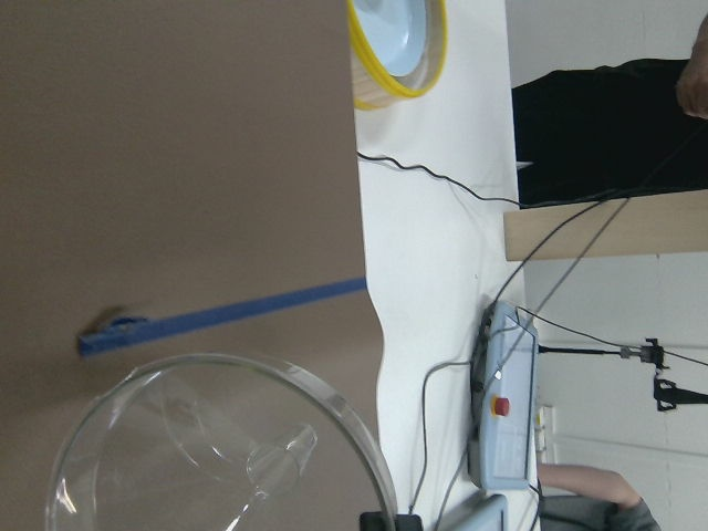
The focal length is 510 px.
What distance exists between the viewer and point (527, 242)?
90.6 cm

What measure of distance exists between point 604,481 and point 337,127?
4.093 ft

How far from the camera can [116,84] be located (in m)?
0.244

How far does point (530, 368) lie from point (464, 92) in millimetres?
499

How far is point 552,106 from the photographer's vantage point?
118.2 cm

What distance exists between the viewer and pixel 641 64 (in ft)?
3.716

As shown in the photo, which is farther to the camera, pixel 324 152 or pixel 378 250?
pixel 378 250

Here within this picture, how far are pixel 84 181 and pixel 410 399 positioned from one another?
0.504m

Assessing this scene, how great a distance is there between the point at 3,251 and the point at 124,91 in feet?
0.309

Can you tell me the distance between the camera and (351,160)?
15.40 inches

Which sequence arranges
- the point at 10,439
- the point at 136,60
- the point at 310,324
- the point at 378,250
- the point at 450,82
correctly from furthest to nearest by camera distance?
the point at 450,82 → the point at 378,250 → the point at 310,324 → the point at 136,60 → the point at 10,439

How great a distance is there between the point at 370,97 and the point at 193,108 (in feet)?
0.987

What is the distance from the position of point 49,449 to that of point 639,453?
7.768ft

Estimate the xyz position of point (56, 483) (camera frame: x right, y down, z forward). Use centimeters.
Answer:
(-11.6, 8.4, 19.9)

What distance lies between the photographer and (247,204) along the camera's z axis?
1.005ft

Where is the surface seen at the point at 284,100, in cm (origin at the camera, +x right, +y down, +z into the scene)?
(-4.5, -11.0, 33.6)

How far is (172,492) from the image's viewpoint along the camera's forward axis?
209mm

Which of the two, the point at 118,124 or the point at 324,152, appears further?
the point at 324,152

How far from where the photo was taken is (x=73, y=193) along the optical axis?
226mm

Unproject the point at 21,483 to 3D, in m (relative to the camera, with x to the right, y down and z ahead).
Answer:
(-0.134, 0.087, 0.205)

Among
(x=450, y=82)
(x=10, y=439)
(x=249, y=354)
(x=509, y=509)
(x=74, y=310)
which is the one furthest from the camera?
(x=509, y=509)

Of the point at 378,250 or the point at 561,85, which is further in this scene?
the point at 561,85

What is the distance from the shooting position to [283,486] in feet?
0.712
